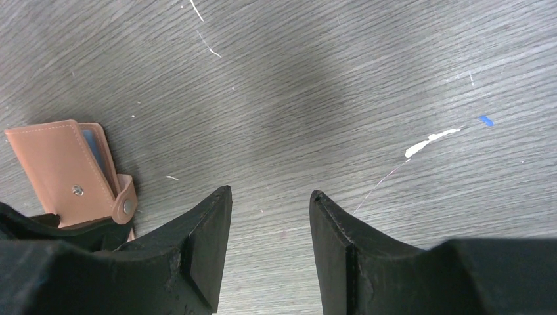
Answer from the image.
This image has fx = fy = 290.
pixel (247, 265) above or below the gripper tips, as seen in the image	Below.
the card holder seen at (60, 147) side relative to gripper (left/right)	Left.
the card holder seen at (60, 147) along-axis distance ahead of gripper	5 centimetres.
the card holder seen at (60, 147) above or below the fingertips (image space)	Above.
